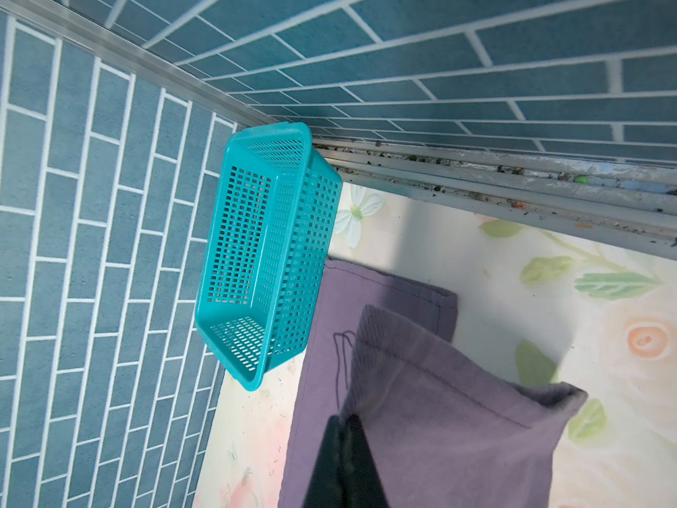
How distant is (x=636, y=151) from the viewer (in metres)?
0.25

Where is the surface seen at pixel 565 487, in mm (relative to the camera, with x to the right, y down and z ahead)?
(193, 185, 238)

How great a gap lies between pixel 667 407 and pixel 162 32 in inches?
21.75

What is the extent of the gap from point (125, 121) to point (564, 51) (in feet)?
1.80

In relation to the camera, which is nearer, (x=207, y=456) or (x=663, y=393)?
(x=663, y=393)

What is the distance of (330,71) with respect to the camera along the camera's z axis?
0.28 metres

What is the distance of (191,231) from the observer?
56.0 centimetres

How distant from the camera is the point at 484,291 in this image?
0.30m

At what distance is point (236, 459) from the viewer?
1.974 ft

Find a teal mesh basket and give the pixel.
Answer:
(265, 263)

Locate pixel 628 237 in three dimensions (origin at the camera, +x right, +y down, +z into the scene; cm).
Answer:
(24.4, -1.3, 24.1)

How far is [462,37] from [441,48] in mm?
19

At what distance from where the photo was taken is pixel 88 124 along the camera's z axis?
0.42 meters

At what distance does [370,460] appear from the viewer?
72 mm

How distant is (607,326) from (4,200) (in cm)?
70.4

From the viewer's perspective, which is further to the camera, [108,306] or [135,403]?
[135,403]

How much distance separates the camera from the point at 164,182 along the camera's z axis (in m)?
0.51

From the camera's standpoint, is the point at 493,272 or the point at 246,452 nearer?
the point at 493,272
